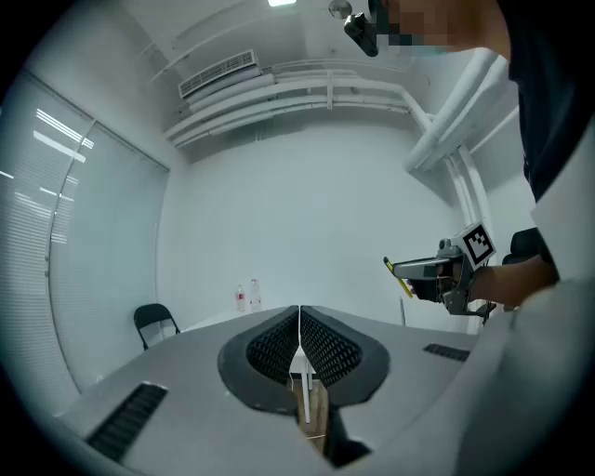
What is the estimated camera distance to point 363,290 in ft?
3.648

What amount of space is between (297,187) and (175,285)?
6.186 ft

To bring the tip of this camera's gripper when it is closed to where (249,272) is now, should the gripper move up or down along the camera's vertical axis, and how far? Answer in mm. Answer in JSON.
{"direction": "down", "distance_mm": 291}

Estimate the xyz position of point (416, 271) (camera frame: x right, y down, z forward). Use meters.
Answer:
(0.206, 0.060, 0.200)

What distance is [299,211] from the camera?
52.12 inches

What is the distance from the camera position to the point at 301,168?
1417 millimetres

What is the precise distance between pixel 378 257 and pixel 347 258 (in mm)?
292

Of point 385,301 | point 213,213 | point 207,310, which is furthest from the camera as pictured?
point 213,213

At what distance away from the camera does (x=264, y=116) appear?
1339mm

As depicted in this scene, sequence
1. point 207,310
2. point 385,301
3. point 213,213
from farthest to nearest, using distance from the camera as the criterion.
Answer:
point 213,213 > point 207,310 > point 385,301

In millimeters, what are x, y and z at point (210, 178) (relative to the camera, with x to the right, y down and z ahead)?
(-1155, -776, 1591)

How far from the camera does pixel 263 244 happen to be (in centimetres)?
131.1

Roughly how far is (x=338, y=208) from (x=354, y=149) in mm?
789

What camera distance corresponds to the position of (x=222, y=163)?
161.2 cm

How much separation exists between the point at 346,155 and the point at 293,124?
882mm

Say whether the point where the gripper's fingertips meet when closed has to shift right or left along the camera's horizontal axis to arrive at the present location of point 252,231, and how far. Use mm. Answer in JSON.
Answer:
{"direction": "left", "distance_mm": 466}

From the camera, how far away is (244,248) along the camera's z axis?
1.330 m

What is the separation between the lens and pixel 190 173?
1691 mm

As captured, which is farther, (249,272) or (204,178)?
(204,178)

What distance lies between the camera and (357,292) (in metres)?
1.117

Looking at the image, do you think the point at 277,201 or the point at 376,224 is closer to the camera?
the point at 376,224

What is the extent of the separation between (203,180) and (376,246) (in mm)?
2208

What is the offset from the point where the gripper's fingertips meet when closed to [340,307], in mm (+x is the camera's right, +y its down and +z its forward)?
(358, 558, 1003)

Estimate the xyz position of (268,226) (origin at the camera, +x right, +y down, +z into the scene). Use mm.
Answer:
(-293, -102, 1338)

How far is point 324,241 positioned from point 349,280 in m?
0.404

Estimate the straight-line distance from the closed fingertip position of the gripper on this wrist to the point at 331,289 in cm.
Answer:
115.2

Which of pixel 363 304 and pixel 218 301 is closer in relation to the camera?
pixel 363 304
